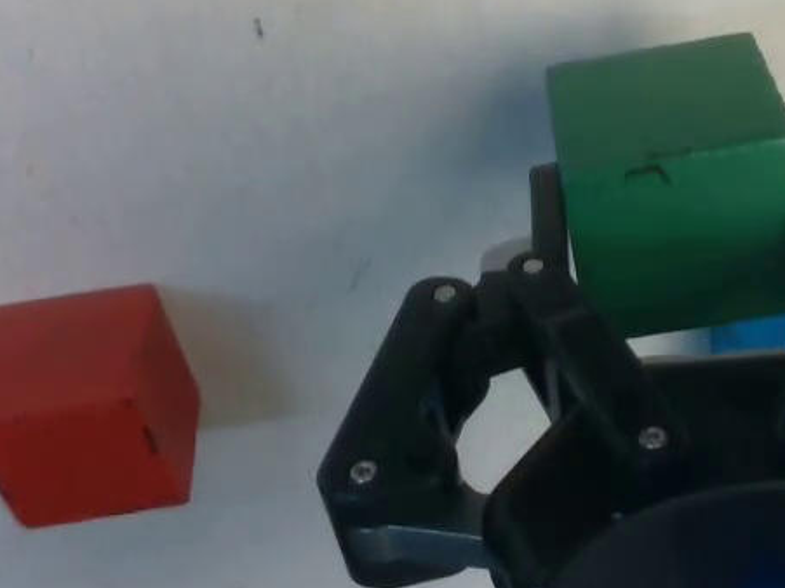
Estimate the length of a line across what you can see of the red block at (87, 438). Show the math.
Real span ≈ 6.7 cm
Opposite edges: (65, 296), (99, 516)
Apparent span = √((99 − 65)² + (516 − 296)²) = 223 px
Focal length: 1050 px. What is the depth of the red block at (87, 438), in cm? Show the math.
Distance = focal length × real span ÷ apparent span = 1050 × 6.7 ÷ 223 = 31.5 cm
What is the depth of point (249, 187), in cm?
30.8
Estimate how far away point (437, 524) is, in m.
0.150
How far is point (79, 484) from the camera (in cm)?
31.1
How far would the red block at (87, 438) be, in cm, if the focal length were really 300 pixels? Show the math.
Distance = focal length × real span ÷ apparent span = 300 × 6.7 ÷ 223 = 9.0 cm
